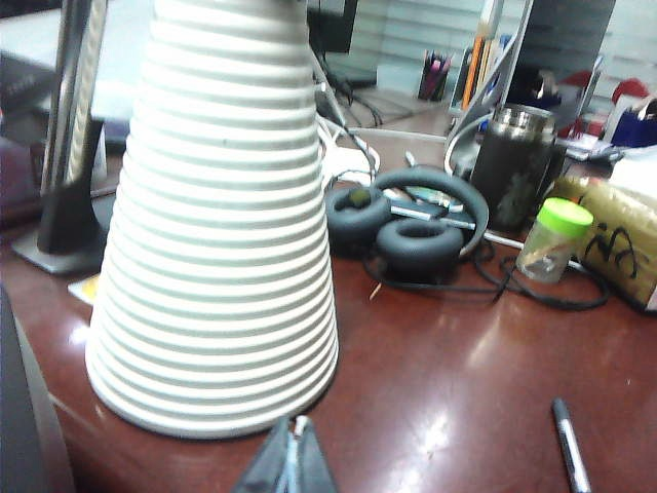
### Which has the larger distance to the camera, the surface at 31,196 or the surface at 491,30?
The surface at 491,30

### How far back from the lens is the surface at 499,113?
57.5 centimetres

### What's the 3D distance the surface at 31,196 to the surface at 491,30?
143.8 centimetres

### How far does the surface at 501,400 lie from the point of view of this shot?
33.4 centimetres

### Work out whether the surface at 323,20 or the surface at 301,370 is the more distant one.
The surface at 323,20

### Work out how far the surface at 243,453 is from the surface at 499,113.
48.9 centimetres

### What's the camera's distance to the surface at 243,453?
26.5 centimetres

